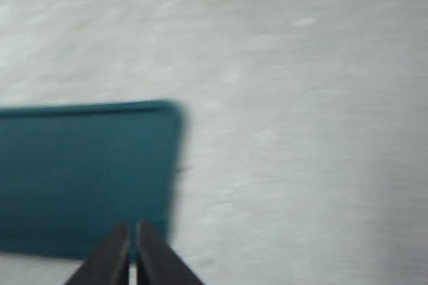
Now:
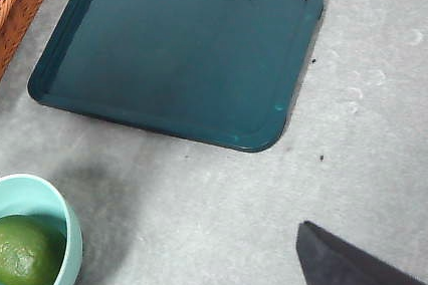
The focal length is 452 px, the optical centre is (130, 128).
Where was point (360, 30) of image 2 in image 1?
[218, 138]
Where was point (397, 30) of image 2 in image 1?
[247, 135]
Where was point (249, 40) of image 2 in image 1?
[128, 156]
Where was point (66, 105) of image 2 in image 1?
out of view
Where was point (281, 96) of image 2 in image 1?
[162, 207]
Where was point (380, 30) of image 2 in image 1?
[233, 136]
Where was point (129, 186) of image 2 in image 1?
out of view
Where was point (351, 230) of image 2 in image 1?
out of view
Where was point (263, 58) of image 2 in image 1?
[142, 172]
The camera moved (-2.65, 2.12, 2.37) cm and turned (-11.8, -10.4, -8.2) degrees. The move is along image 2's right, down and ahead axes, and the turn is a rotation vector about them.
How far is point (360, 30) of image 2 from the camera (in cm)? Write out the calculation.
In image 1: (218, 138)
Lens distortion: small
Corrected for the turn = (218, 138) rotated by (11.8, 10.4, 8.2) degrees = (314, 62)
Disparity in x = 314 - 360 = -46 px
Pixels from centre = 314 - 130 = 184 px
Depth = (focal length * move right - pixels from centre * move ahead) / disparity = (452 * (-2.65) - 184 * 2.37) / (-46) = (-1197.8 - 436.08) / (-46) = -1633.88 / (-46) = 35.5 cm
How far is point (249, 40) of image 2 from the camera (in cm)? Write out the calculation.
In image 1: (128, 156)
Lens distortion: small
Corrected for the turn = (128, 156) rotated by (11.8, 10.4, 8.2) degrees = (214, 68)
Disparity in x = 214 - 249 = -35 px
Pixels from centre = 214 - 130 = 84 px
Depth = (focal length * move right - pixels from centre * move ahead) / disparity = (452 * (-2.65) - 84 * 2.37) / (-35) = (-1197.8 - 199.08) / (-35) = -1396.88 / (-35) = 39.9 cm
